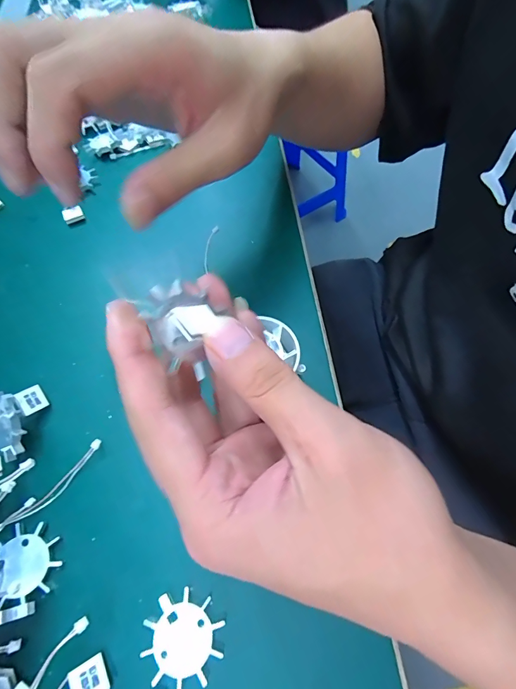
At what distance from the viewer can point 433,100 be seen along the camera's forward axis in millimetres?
277

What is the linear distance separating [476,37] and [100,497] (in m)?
0.372

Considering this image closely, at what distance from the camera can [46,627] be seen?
0.189 m

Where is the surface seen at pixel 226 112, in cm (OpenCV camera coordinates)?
(-1.5, -10.9, 17.0)

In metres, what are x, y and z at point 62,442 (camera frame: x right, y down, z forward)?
(-0.124, 0.062, 0.233)

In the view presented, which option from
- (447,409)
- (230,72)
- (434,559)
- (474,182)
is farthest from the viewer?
(447,409)

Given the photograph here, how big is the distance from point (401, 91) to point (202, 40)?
213mm

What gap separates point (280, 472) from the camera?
12.9 centimetres

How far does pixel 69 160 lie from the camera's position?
139mm

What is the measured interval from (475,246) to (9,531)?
1.207 feet

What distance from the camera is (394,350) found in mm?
375

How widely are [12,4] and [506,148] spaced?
0.649 m

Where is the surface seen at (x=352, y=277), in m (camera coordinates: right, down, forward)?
(0.120, -0.084, 0.461)

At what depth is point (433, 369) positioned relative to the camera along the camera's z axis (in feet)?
1.060

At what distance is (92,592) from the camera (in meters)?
0.197

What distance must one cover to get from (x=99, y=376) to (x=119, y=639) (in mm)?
148

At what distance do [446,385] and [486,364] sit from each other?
0.133 feet

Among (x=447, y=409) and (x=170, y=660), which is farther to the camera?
(x=447, y=409)

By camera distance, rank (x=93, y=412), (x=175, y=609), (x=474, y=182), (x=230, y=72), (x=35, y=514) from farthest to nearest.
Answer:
1. (x=474, y=182)
2. (x=93, y=412)
3. (x=35, y=514)
4. (x=175, y=609)
5. (x=230, y=72)

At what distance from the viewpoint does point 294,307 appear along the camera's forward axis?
0.324 meters

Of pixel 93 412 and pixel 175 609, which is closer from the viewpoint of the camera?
pixel 175 609

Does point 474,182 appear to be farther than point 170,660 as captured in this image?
Yes

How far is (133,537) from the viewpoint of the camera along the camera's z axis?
0.210 m
